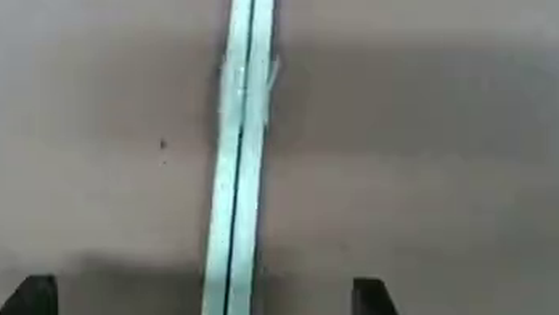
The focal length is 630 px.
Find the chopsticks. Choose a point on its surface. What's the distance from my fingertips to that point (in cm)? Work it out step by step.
Where the fingertips would meet: pixel (207, 298), depth ≈ 15.6 cm
Chopsticks: pixel (240, 184), depth ≈ 16.9 cm
Forward = object depth - fingertip depth = 16.9 - 15.6 = 1.3 cm
Right of the fingertips ≈ 0.8 cm
Down from the fingertips ≈ -2.7 cm
Straight-line distance = √(forward² + right² + down²) = √(1.3² + 0.8² + (-2.7)²) = 3.1 cm
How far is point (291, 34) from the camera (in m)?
0.168
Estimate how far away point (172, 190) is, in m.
0.170
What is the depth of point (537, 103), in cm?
17.2
